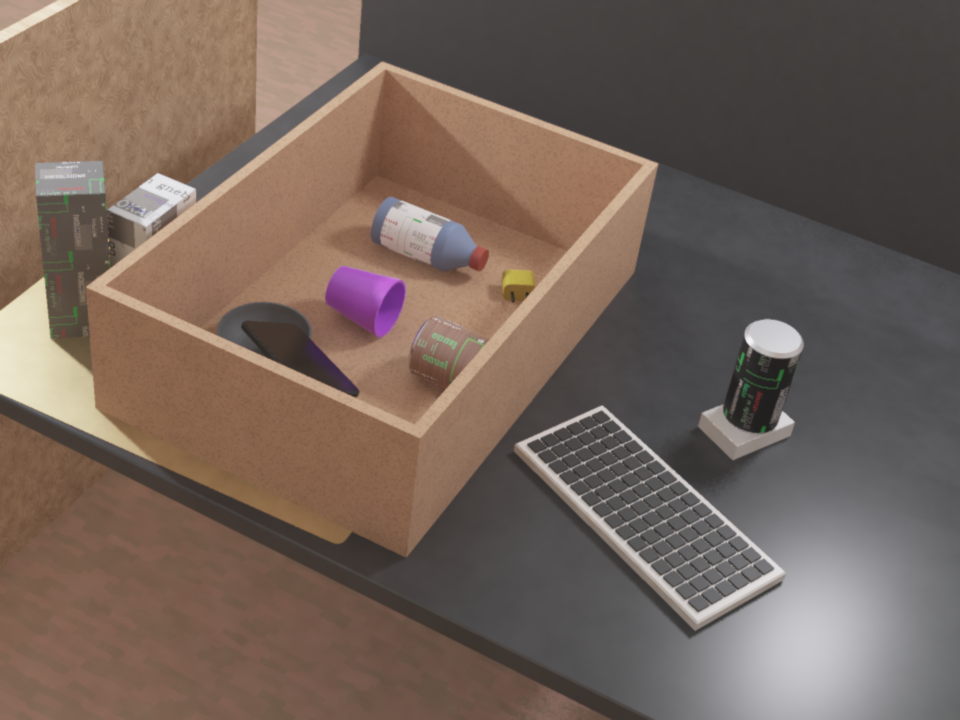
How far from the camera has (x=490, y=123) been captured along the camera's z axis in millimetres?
1917

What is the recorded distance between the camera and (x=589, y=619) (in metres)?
1.50

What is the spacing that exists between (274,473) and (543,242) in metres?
0.59

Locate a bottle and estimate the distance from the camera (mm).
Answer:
[425,237], 1871 mm

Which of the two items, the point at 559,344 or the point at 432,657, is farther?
the point at 432,657

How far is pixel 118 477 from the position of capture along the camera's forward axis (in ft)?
8.34

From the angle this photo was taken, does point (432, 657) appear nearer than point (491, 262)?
No

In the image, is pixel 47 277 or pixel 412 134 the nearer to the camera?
pixel 47 277

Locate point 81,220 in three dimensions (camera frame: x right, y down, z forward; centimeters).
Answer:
(-43.8, -15.3, 163.2)

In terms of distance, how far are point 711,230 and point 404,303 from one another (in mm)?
475

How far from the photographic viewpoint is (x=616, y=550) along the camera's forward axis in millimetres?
1566

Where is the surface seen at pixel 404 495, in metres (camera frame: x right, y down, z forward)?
(-0.075, 0.135, 1.478)

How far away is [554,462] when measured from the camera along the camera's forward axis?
5.380ft

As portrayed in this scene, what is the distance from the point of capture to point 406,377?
5.712 feet

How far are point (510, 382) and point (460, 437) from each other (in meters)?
0.12

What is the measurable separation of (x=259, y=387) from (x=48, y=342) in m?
0.36

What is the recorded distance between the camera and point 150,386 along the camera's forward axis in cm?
157.9

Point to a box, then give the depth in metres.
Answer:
[71,240], 1.646 metres

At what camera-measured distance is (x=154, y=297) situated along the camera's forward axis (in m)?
1.64
